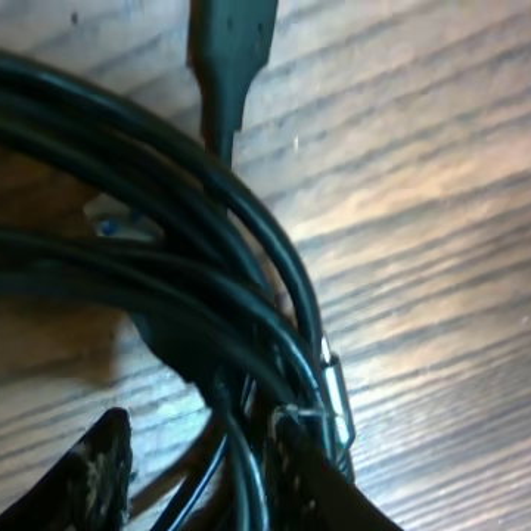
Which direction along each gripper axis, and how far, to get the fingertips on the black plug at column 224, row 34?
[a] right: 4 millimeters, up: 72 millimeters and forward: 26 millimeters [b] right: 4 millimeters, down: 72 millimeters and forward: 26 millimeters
a
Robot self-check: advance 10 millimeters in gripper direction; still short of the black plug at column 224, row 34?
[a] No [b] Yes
b
